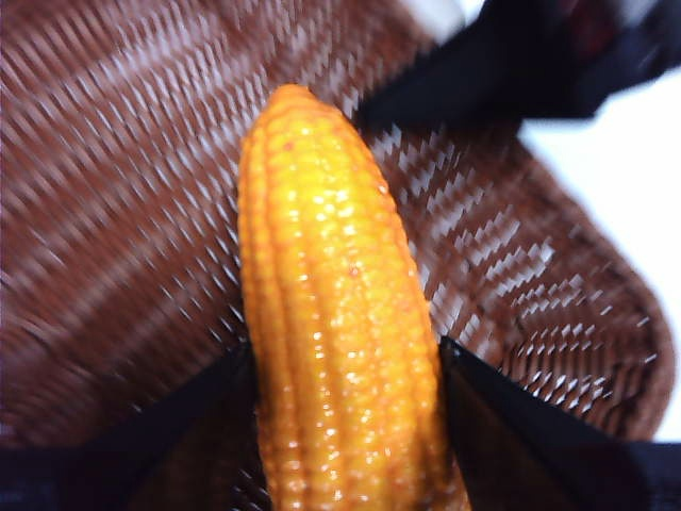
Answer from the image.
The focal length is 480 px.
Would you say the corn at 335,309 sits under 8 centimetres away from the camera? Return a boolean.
false
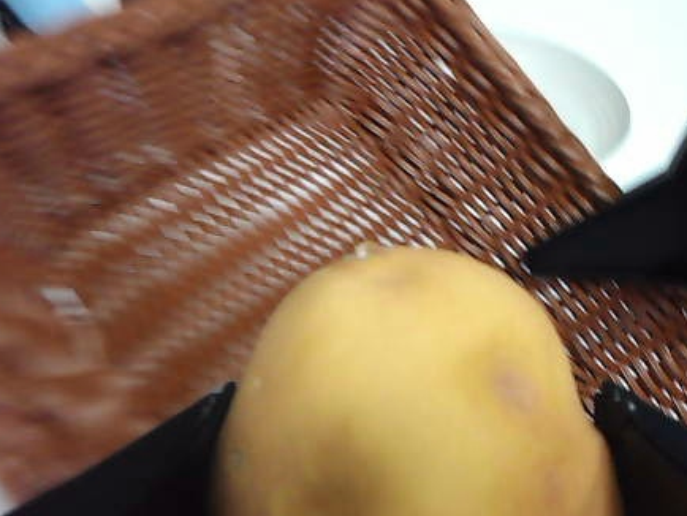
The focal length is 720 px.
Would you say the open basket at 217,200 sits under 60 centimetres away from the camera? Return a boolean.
true
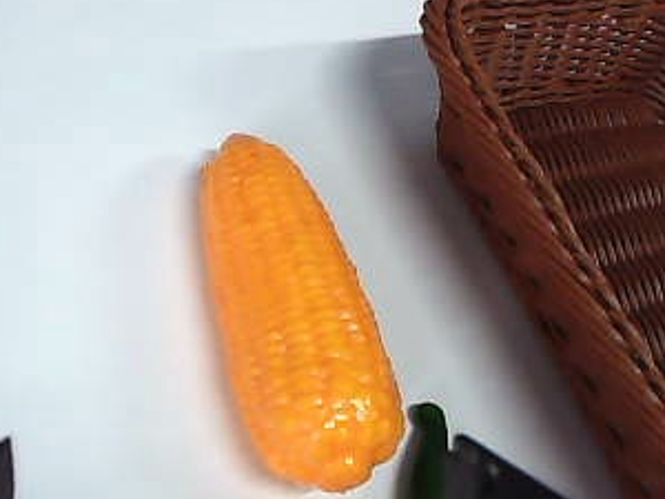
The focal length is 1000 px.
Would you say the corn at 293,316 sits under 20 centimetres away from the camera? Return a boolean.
false
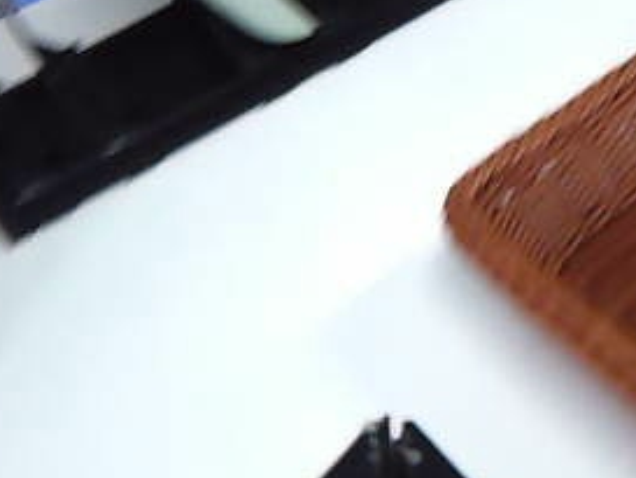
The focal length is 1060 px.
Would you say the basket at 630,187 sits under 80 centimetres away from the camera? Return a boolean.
true
